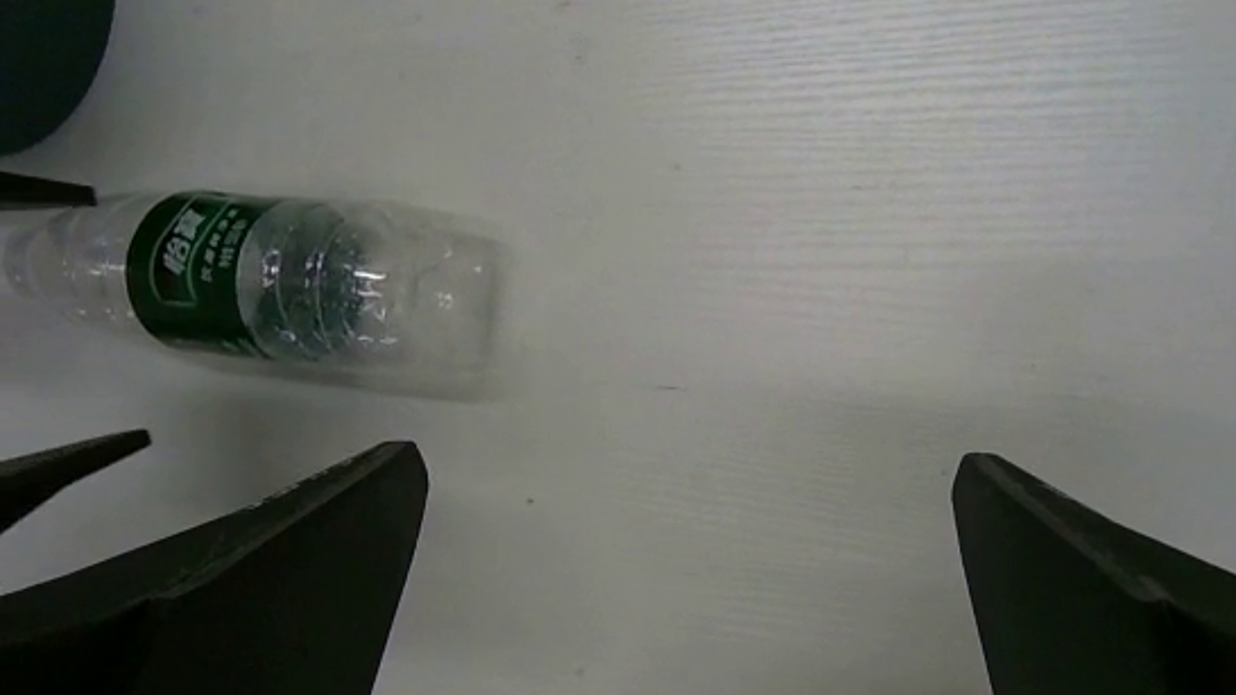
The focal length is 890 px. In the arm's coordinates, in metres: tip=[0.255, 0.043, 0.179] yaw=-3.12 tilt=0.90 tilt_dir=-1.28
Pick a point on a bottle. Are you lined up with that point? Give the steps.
Bottle: pixel (354, 290)
Going straight down, the gripper lands at: (862, 406)
Offset right in the image ≈ -0.168 m
Offset up in the image ≈ 0.039 m
Image right, in the arm's axes = (cos(yaw), sin(yaw)) = (cos(-3.12), sin(-3.12)) = (-1.000, -0.022)
Image up, in the arm's axes = (-sin(yaw), cos(yaw)) = (0.022, -1.000)
Move = offset right × image right + offset up × image up = -0.168 × (-1.000, -0.022) + 0.039 × (0.022, -1.000) = (0.169, -0.035) m
Goal = tip + move = (0.255, 0.043) + (0.169, -0.035) = (0.424, 0.008) m
Distance to move = √(0.169² + (-0.035)²) = 0.173 m
Lined up (within 0.02 m)? 0.173 ≥ 0.02, so no
